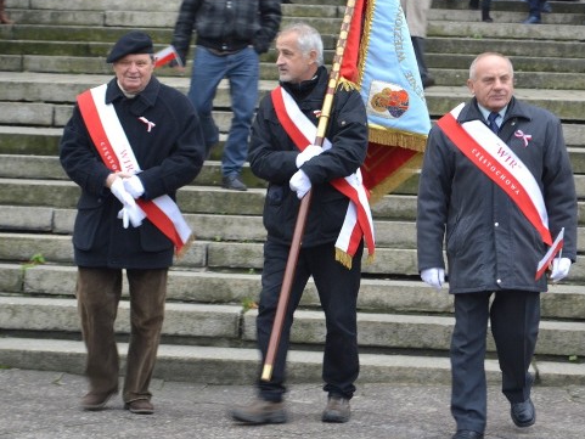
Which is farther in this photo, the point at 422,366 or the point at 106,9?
the point at 106,9

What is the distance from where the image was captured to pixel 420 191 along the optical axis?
6869mm

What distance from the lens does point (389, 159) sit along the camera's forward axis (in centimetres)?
768

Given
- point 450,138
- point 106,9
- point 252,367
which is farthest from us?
point 106,9

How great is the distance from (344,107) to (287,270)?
34.3 inches

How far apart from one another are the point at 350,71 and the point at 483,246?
1.26m

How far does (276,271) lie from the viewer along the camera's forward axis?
23.4ft

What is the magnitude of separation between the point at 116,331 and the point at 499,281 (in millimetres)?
2708

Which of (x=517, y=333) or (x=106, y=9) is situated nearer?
(x=517, y=333)

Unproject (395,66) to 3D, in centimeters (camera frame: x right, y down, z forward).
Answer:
(54, -80, 764)

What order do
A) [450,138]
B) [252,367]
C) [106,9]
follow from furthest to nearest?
[106,9] → [252,367] → [450,138]

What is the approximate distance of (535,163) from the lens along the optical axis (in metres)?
6.82

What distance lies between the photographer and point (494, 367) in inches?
321

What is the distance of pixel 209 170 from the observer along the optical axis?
1002 cm

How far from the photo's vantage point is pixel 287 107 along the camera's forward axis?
7.20 metres

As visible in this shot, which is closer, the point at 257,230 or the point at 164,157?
the point at 164,157

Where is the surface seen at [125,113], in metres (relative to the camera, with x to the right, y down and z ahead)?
(-0.82, -0.52, 7.21)

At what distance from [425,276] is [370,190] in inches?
44.2

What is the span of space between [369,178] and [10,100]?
4.40 metres

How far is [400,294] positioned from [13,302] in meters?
2.29

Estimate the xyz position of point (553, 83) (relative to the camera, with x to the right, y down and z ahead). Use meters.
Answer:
(2.17, -1.13, 12.13)

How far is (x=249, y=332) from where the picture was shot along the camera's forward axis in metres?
8.38

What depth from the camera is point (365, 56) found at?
299 inches
